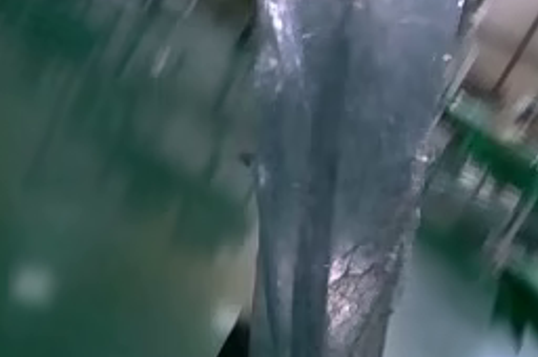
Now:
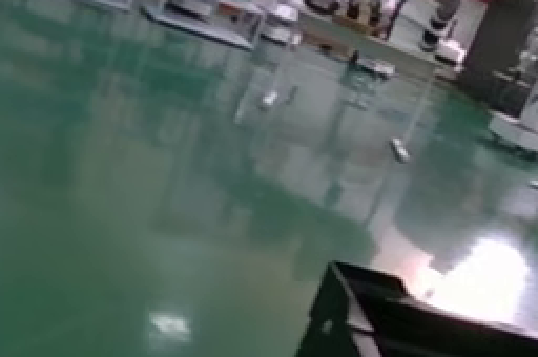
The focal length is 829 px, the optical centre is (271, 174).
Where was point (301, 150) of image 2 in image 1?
[185, 120]
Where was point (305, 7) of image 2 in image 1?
out of view
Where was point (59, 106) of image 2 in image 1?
out of view
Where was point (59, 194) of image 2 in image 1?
out of view
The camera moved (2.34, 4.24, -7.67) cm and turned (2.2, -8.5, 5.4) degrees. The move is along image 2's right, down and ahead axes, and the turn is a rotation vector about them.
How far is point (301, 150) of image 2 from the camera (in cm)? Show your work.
In image 1: (185, 120)
Lens distortion: small
With the camera's turn undone = (185, 120) rotated by (-2.2, 8.5, -5.4) degrees = (305, 155)
Disparity in y = 155 - 150 = 5 px, too small to triangulate
Depth by eye: about 445.3 cm
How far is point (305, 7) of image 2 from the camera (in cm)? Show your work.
In image 1: out of view, so can't triangulate
Depth by eye: about 501.0 cm
